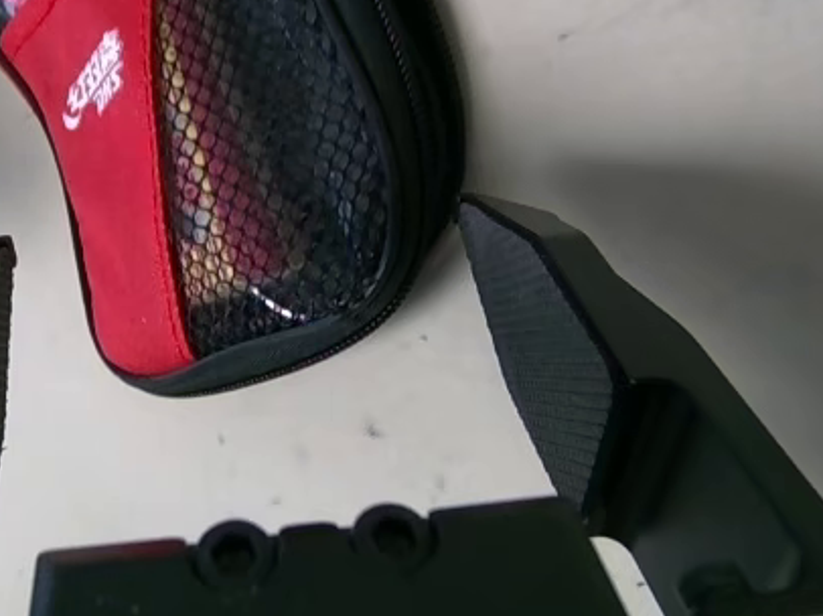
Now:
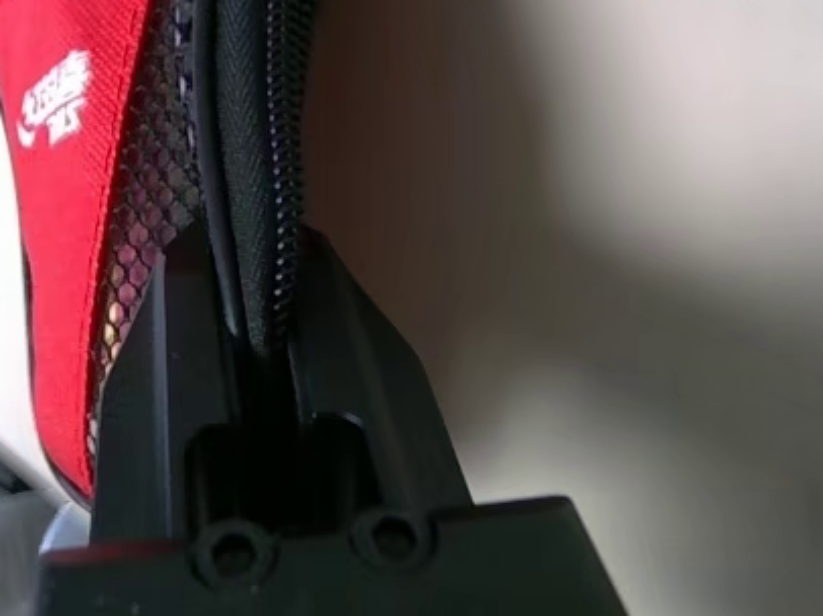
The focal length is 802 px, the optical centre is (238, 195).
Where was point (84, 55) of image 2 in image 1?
[114, 32]
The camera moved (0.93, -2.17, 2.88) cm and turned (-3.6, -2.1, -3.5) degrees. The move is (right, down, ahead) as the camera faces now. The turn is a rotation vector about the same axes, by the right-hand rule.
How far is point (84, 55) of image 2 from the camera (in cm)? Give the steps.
Match in image 1: (114, 32)
Lens distortion: small
Without the rotation = (114, 32) rotated by (3.6, 2.1, 3.5) degrees = (154, -27)
Disparity in y = -27 − 55 = -82 px
Pixels from centre = -27 − 195 = -222 px
Depth = (focal length × move down − pixels from centre × move ahead) / disparity = (802 × (-2.17) − (-222) × 2.88) / (-82) = (-1740.34 − (-639.36)) / (-82) = -1100.98 / (-82) = 13.4 cm
